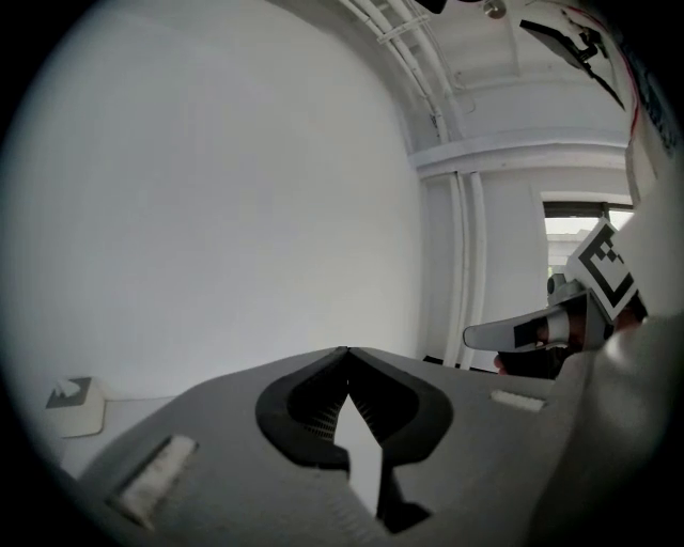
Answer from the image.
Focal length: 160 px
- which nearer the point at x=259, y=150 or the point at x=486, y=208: the point at x=259, y=150
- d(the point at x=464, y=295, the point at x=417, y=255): 21in
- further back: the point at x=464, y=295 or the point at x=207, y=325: the point at x=464, y=295
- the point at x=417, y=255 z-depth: 47in
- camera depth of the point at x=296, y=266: 19in
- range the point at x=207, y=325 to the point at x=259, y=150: 19in
